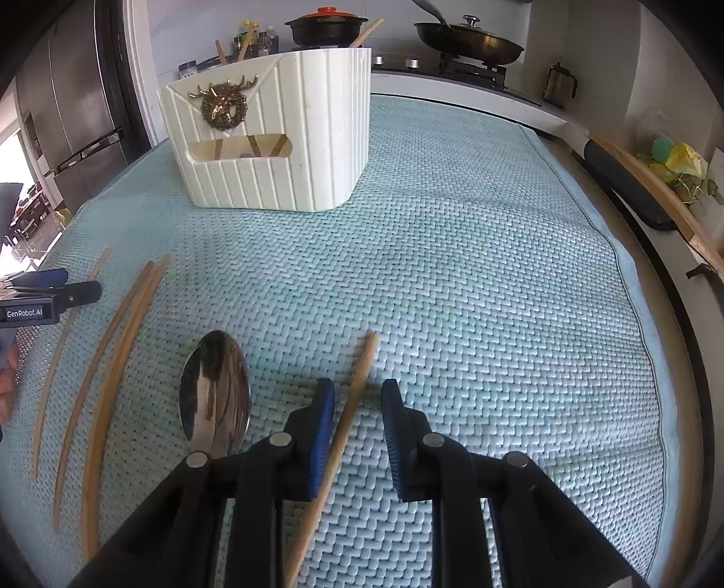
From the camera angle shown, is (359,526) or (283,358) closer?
(359,526)

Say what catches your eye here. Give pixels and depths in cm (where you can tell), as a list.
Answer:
- pot [326,22]
- single chopstick [348,420]: 12.0 cm
- metal spoon [215,393]: 10.5 cm
- woven teal mat [475,281]: 16.7 cm
- cream utensil holder [276,131]: 14.8 cm

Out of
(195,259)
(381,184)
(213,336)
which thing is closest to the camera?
(213,336)

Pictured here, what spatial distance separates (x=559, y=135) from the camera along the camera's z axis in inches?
15.66

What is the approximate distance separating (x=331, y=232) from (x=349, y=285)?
53 mm

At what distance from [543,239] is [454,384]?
158mm

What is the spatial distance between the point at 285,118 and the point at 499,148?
0.34 meters

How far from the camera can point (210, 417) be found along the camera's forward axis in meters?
0.10

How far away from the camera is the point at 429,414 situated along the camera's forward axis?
0.12m

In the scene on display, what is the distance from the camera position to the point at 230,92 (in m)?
0.12

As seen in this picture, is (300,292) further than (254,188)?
No

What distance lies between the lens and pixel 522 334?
145mm

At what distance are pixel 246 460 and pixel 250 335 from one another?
0.294 ft

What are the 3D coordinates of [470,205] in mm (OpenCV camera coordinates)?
(95, -91, 209)

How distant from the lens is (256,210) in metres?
0.21

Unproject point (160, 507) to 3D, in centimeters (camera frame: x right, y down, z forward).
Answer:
(-4.7, 4.6, 4.1)

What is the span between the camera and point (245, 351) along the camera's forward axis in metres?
0.14

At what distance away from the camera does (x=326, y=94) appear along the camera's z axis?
0.13 metres
